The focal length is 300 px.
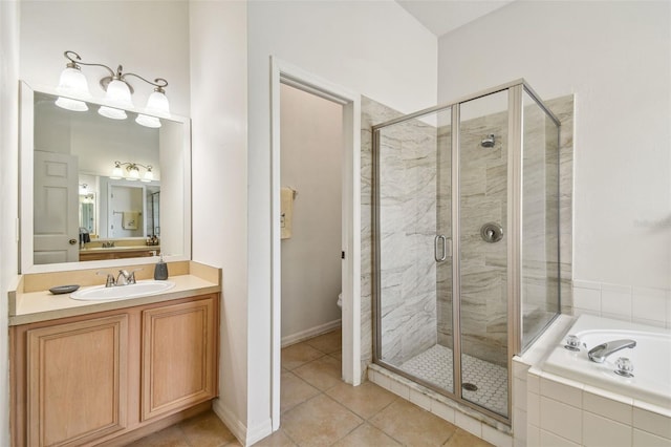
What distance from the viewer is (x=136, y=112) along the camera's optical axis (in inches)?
78.3

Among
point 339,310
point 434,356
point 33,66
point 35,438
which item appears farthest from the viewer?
point 339,310

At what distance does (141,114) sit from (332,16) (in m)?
1.47

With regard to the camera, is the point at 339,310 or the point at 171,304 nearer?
the point at 171,304

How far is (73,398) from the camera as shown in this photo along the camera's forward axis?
55.7 inches

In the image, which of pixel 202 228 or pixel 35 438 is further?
pixel 202 228

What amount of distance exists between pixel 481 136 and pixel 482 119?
123 mm

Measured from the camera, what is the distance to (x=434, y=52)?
115 inches

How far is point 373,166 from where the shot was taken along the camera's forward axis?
2.31m

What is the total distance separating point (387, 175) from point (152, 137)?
173 centimetres

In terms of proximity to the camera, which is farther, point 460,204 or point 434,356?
point 434,356

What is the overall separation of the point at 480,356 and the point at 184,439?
198 centimetres

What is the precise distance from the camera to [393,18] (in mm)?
2484

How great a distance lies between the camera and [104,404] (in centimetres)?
149

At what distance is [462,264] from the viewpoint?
2006 millimetres

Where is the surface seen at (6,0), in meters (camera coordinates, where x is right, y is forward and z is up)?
(-1.23, 1.11, 0.83)

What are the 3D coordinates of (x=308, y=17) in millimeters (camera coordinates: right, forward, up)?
(-171, 1891, 1315)

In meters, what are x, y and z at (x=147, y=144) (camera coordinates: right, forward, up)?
(-1.31, 2.07, 0.55)

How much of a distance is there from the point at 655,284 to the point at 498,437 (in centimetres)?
137

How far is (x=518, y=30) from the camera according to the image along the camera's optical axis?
243cm

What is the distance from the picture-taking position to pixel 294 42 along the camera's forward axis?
5.93ft

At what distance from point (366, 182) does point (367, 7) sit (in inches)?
52.4

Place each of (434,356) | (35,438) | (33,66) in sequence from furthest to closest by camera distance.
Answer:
(434,356) > (33,66) > (35,438)
